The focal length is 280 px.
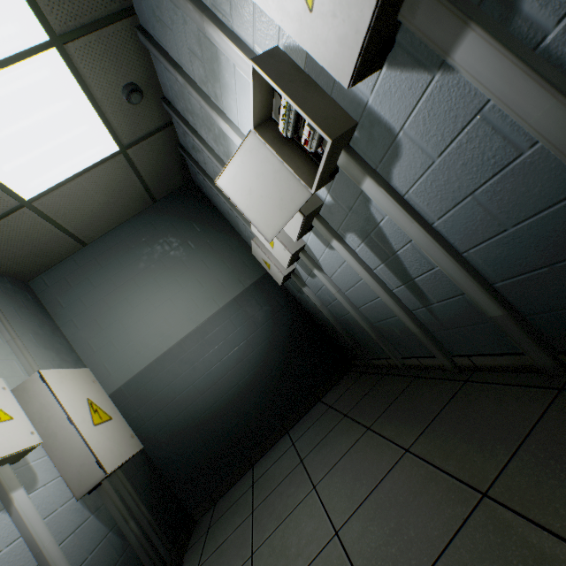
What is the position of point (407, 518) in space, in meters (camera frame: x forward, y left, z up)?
(1.08, -0.48, -0.90)

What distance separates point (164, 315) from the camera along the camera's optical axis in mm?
3430

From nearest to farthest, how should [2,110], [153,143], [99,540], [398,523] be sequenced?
[398,523] < [99,540] < [2,110] < [153,143]

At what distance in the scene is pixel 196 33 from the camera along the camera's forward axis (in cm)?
163

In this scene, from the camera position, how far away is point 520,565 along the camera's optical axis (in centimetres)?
72

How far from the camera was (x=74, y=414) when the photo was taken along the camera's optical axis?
2.06 meters

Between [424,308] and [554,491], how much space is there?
911 mm

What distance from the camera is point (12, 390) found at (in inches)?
79.4

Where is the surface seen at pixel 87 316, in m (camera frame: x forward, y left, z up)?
(3.34, 2.31, -0.39)

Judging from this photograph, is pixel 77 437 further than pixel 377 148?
Yes

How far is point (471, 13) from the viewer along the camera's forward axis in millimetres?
659

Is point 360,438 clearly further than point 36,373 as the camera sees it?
No

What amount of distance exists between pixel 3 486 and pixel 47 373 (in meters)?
0.78

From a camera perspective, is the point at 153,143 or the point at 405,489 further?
the point at 153,143

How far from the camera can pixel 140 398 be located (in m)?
3.16

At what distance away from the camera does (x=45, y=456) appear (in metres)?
1.91

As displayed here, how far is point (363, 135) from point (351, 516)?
170 cm

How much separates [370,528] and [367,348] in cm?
168

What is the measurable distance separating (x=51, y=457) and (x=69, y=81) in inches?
106

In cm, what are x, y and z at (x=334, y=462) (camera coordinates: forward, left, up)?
(184, -34, -117)

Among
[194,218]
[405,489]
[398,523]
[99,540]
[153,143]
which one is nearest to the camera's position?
[398,523]

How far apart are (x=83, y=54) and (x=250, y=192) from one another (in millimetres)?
1751

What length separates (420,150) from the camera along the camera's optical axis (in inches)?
39.8
